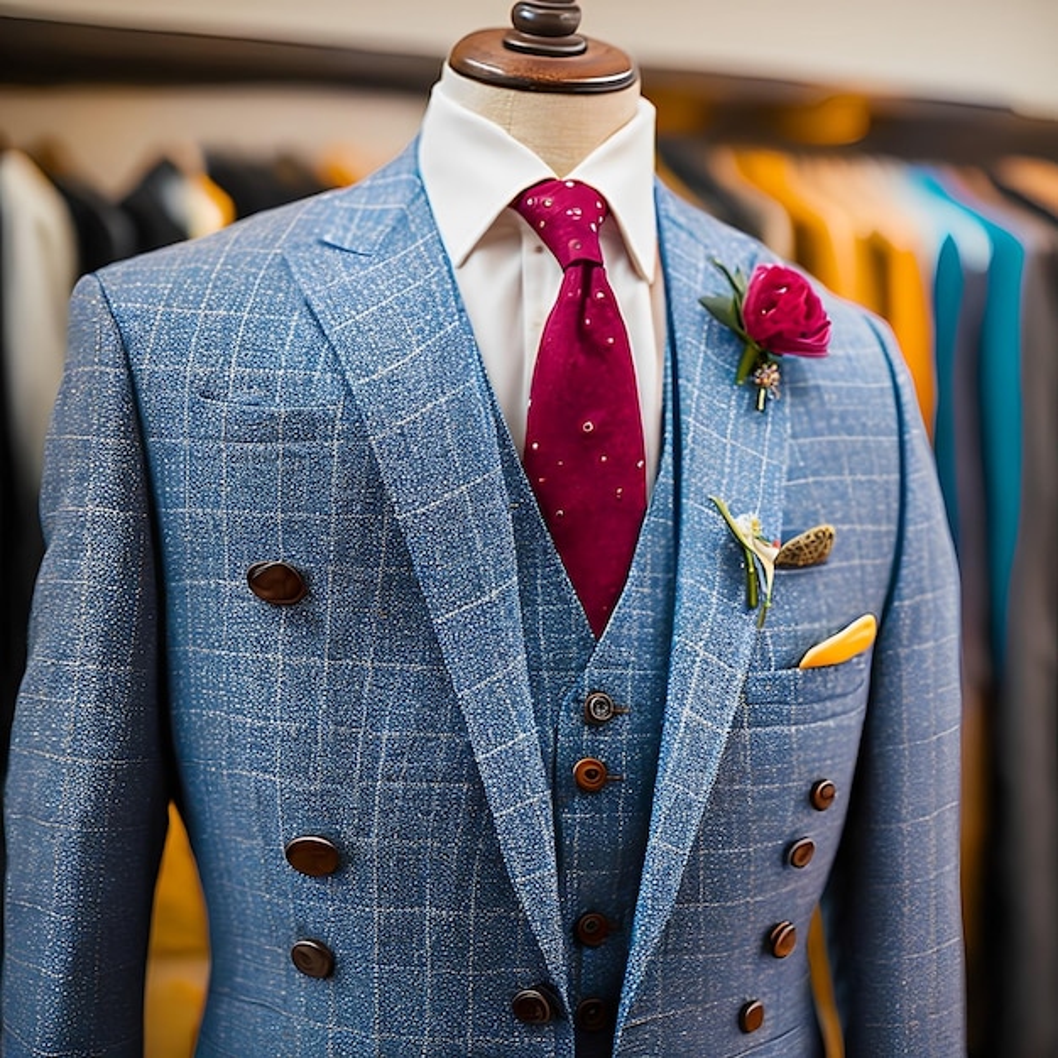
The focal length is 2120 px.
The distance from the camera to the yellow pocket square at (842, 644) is 122.0cm.
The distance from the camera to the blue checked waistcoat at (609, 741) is 117.6cm.
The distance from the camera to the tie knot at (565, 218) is 120.2cm.
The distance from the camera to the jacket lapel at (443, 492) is 115.2cm.
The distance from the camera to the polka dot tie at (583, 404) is 118.1cm.
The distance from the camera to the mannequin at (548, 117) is 122.5cm.
